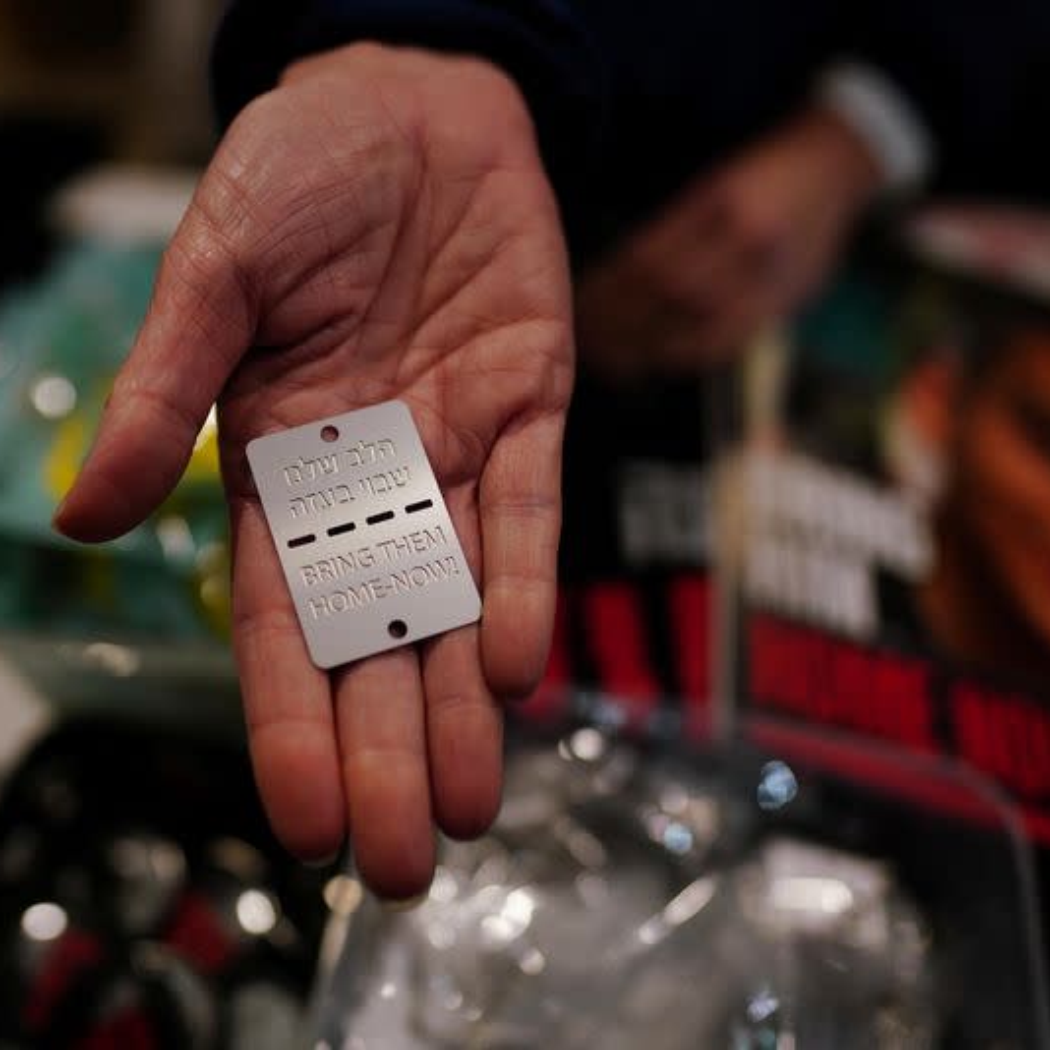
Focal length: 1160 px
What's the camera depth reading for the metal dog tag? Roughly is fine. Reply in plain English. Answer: 219 millimetres, roughly.
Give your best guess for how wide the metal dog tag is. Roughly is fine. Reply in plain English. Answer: Best guess: 33 millimetres.
